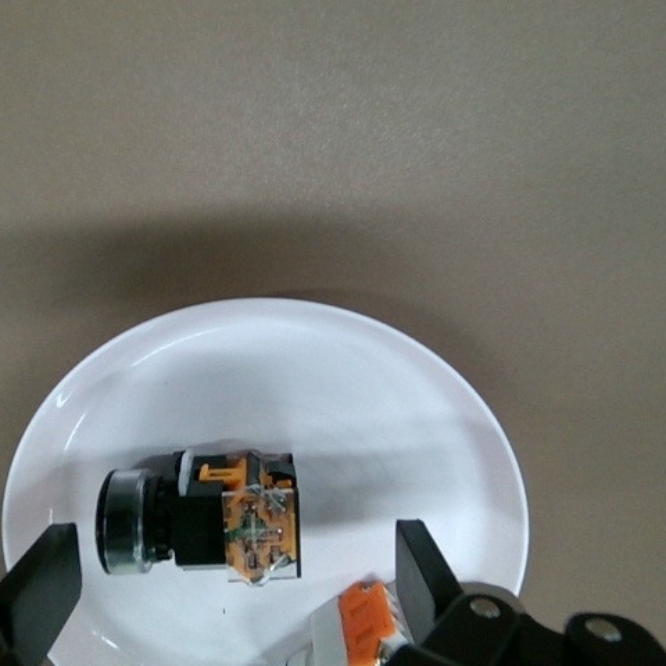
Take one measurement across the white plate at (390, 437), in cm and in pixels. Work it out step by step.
Real size ≈ 17.7 cm
Opposite edges: (5, 554), (487, 409)
Size in pixels = √((487 − 5)² + (554 − 409)²) = 503 px
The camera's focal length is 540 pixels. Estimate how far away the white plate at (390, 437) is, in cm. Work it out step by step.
Distance = focal length × real size ÷ size in pixels = 540 × 17.7 ÷ 503 = 19.0 cm
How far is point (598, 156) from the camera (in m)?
0.177
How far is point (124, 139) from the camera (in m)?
0.175
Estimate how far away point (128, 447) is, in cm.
19.6
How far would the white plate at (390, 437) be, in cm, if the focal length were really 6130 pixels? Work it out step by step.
Distance = focal length × real size ÷ size in pixels = 6130 × 17.7 ÷ 503 = 215.7 cm
